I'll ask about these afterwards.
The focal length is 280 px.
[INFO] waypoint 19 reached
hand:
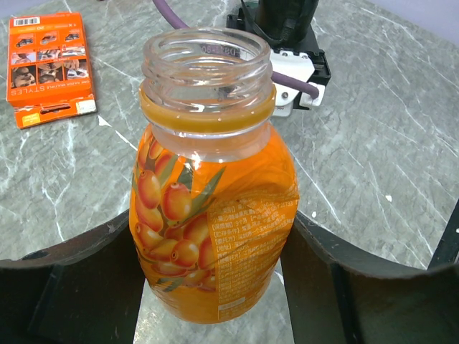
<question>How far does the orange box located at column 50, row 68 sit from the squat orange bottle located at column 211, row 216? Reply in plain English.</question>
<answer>They're about 405 mm apart.</answer>
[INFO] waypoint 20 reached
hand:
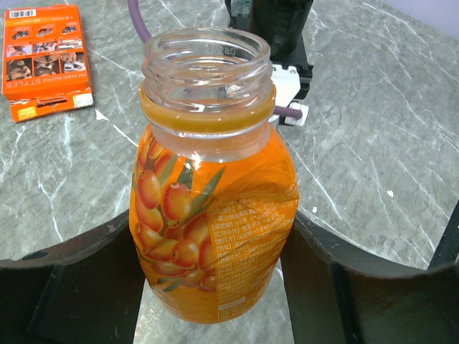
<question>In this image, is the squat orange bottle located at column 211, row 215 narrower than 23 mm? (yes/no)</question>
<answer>no</answer>
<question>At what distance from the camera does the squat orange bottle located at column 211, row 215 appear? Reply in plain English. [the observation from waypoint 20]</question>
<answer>The depth is 87 mm.</answer>
